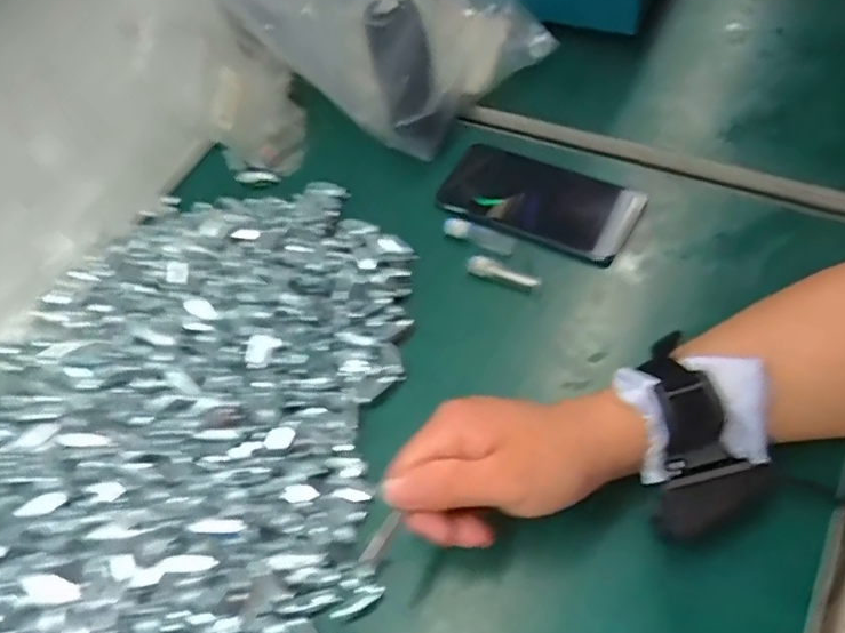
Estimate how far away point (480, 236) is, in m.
0.489
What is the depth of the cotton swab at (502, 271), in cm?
47.4
